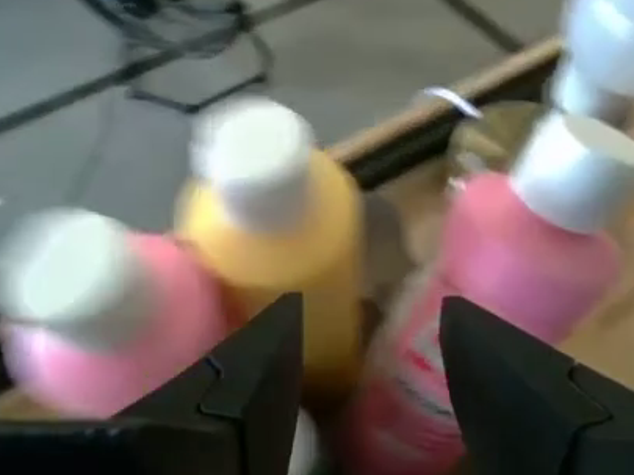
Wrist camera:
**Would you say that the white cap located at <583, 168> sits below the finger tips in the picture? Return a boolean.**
false

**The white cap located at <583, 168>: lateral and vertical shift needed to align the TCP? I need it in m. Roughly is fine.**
0.04 to the right, 0.03 up

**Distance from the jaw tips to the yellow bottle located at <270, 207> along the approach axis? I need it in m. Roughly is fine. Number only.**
0.02

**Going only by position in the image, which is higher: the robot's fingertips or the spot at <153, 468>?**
the robot's fingertips

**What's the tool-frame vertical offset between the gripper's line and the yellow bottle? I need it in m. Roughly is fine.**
0.02 up

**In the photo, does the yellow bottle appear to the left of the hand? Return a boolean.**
true

